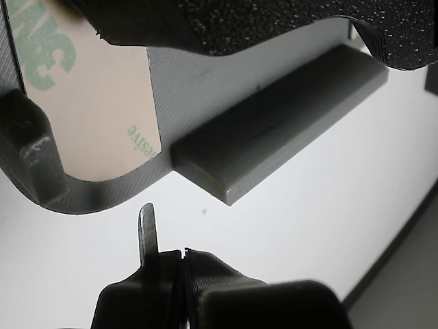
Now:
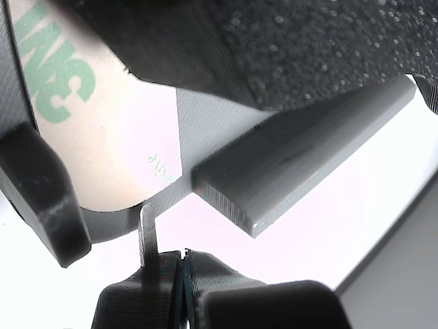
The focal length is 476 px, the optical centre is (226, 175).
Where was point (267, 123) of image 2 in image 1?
[241, 104]
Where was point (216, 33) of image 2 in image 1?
out of view
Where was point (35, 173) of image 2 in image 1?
[21, 119]
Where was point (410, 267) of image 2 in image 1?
[417, 277]
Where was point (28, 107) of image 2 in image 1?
[18, 75]
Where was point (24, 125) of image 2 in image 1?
[15, 91]
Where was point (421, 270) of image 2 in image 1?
[428, 279]
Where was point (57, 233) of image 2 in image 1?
[37, 168]
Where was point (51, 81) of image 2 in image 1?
[38, 52]
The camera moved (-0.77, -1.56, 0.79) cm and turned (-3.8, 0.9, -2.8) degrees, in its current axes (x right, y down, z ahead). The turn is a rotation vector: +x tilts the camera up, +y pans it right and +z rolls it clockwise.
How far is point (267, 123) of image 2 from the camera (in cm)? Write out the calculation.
In image 1: (241, 104)
Lens distortion: small
Corrected for the turn = (241, 104) rotated by (3.8, -0.9, 2.8) degrees = (238, 72)
Disparity in y = 72 - 123 = -51 px
Pixels from centre = 72 - 175 = -103 px
Depth = (focal length · move down - pixels from centre · move ahead) / disparity = (476 · (-1.56) - (-103) · 0.79) / (-51) = (-742.56 - (-81.37)) / (-51) = -661.19 / (-51) = 13.0 cm
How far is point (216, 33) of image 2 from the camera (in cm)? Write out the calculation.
In image 1: out of view, so can't triangulate
Estimated depth ≈ 4.8 cm
